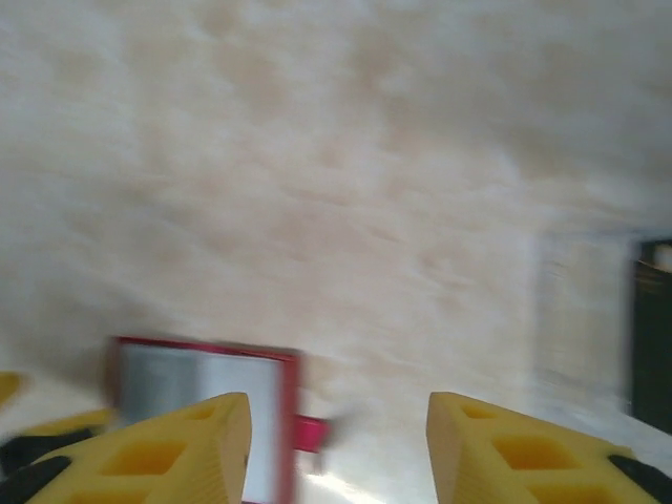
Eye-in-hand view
The camera is separated from point (179, 299) by 31.1 cm.
In camera coordinates, point (127, 360) has a depth of 31.8 cm.
The distance separating point (434, 426) and point (600, 389) is roughly 19.4 cm.
The estimated distance from point (205, 181) to point (96, 22) is 18.9 cm.
From the viewpoint of this photo, point (205, 181) is 31.2 cm away.
Point (600, 389) is at a depth of 22.9 cm.
Taking depth into account, point (127, 360) and point (179, 299) are 6.5 cm apart.
Point (361, 69) is at a depth of 28.3 cm.
